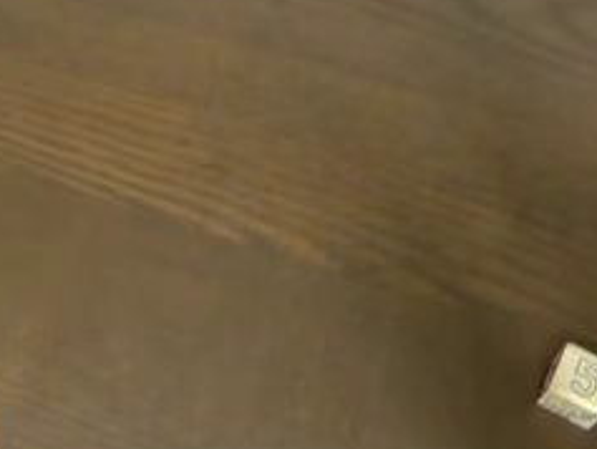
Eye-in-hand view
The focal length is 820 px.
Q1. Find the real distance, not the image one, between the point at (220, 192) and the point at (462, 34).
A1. 21.2 centimetres

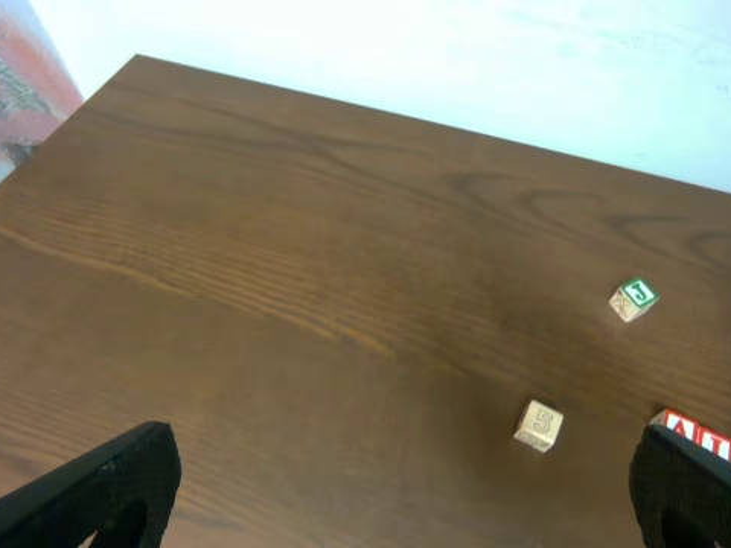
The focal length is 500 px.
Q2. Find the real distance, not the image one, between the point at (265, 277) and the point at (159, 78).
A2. 39.5 centimetres

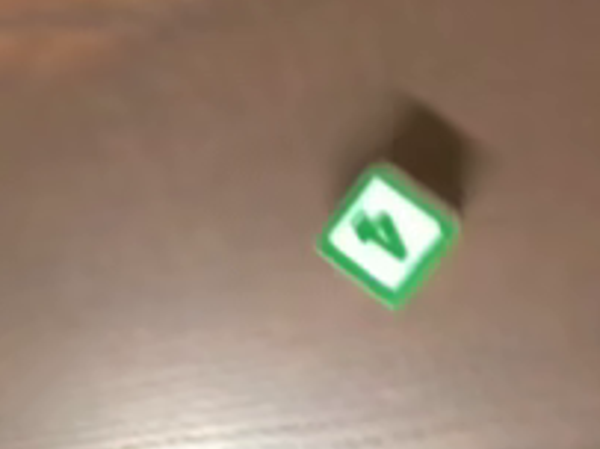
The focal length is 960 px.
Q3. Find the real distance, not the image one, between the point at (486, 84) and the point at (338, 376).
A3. 10.0 centimetres

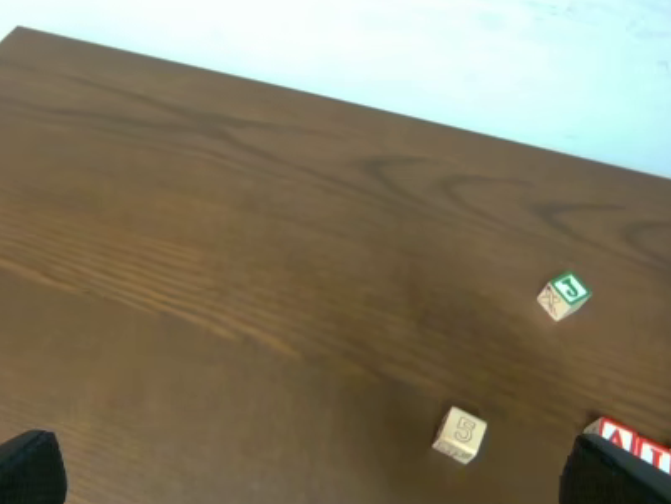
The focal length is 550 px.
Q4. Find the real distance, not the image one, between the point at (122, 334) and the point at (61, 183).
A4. 20.4 centimetres

